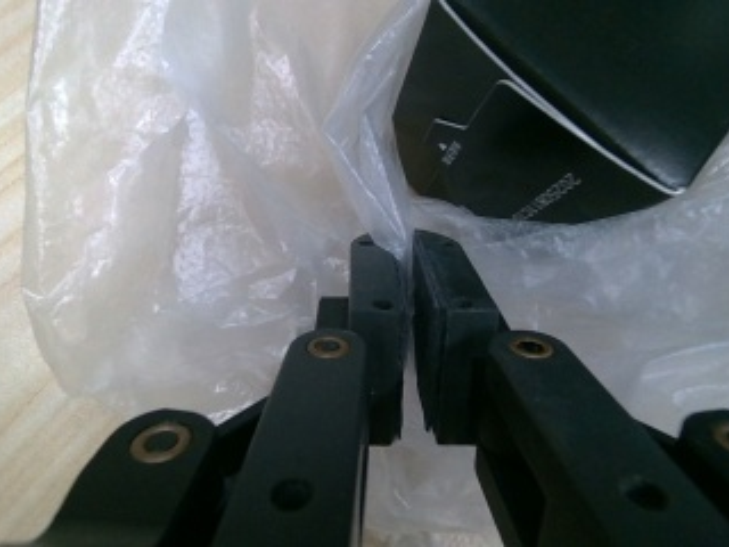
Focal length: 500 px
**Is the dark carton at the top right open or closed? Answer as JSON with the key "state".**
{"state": "closed"}

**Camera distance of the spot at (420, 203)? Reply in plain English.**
From the viewpoint of this photo, the spot at (420, 203) is 4.8 in away.

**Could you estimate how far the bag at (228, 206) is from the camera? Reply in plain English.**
The bag at (228, 206) sits 4.6 in from the camera.

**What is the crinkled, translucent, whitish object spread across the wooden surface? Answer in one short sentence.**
It is a plastic bag.

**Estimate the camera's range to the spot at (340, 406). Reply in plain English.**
The depth at the spot at (340, 406) is 2.4 in.

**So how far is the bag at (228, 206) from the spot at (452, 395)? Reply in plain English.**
The actual distance between the bag at (228, 206) and the spot at (452, 395) is close to 2.7 in.

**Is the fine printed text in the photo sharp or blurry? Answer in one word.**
Blurry

